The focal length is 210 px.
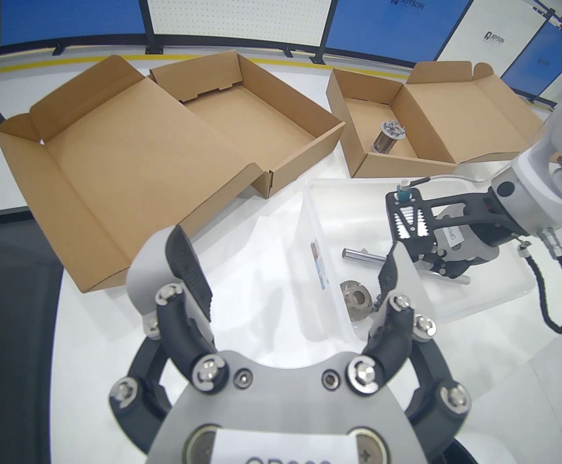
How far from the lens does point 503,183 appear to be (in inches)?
7.40

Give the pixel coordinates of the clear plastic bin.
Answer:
[311,206]

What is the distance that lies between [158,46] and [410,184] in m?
2.006

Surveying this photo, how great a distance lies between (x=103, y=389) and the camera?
0.211 m

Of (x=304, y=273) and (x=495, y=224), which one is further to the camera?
(x=304, y=273)

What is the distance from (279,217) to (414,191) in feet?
0.632

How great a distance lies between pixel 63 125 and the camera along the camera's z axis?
306 mm

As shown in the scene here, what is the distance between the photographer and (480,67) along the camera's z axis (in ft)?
1.640

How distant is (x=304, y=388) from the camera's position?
0.059 metres

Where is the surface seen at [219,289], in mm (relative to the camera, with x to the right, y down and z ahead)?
(-77, 74, 280)

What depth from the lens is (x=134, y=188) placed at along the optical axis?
11.02 inches

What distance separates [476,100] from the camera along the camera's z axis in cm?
48.8

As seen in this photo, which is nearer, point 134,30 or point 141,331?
point 141,331

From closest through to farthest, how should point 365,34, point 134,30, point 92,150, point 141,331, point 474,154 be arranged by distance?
point 141,331
point 92,150
point 474,154
point 134,30
point 365,34

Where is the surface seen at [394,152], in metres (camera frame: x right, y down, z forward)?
(0.276, -0.190, 0.482)

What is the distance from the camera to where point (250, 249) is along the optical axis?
313 mm

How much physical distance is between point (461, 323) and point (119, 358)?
0.477 meters

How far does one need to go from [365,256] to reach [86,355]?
0.385 metres
